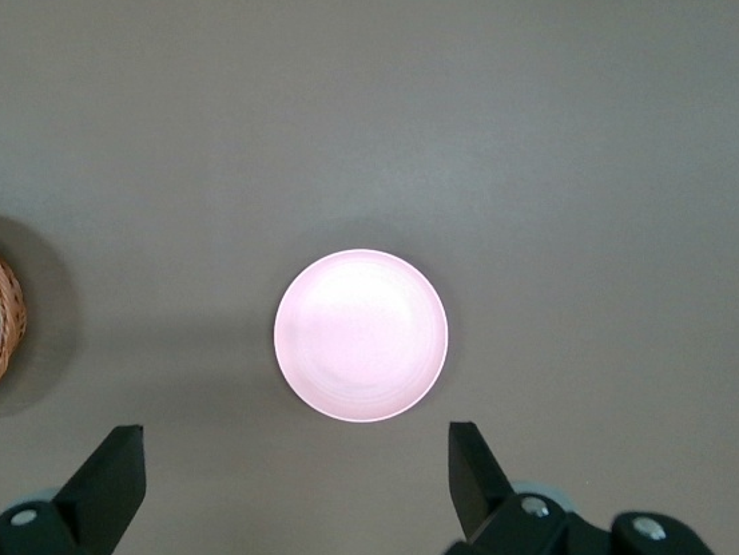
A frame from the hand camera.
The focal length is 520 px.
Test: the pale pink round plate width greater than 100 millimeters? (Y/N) Y
